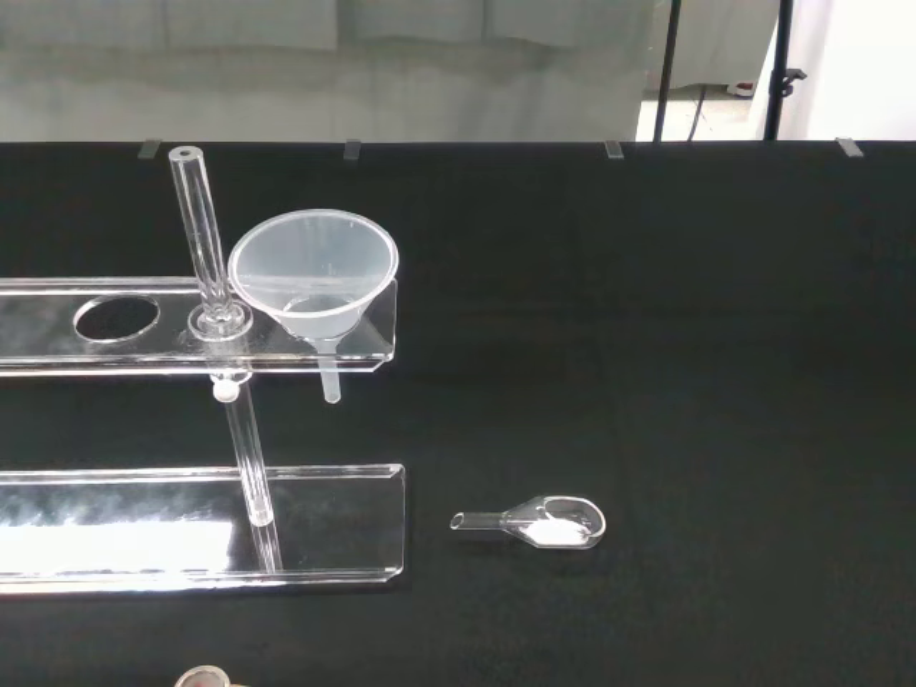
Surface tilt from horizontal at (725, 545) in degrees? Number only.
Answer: 0
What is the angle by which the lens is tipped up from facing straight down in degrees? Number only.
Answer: 50
